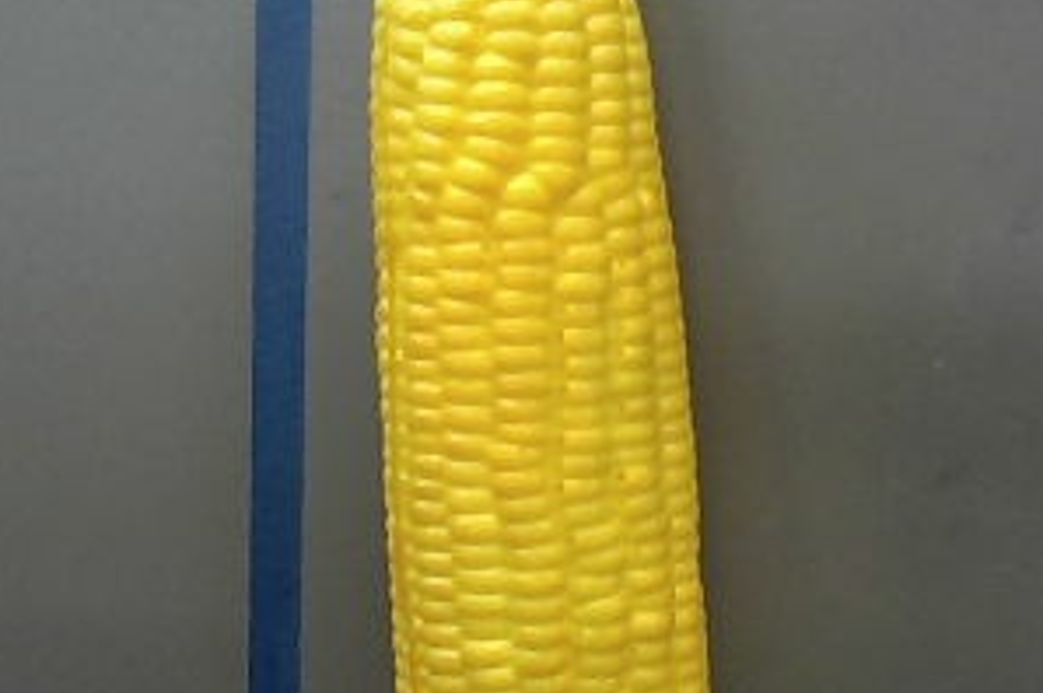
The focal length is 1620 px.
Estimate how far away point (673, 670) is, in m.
0.246
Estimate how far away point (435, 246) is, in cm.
23.1
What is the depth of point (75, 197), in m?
0.284
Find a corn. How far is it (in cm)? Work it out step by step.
Location: (551, 652)
Endpoints: (375, 318), (675, 301)
Size in the image = sqrt((675 - 375)**2 + (318 - 301)**2) = 300 px
Actual size ~ 4.5 cm
Depth = focal length * actual size / size in the image = 1620 * 4.5 / 300 = 24.3 cm
